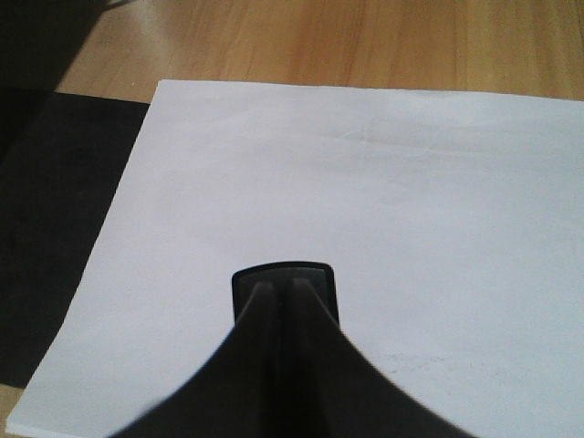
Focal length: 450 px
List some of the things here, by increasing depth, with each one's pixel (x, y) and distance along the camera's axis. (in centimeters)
- white paper sheet: [449, 225]; 23.6 cm
- black mat: [63, 158]; 29.1 cm

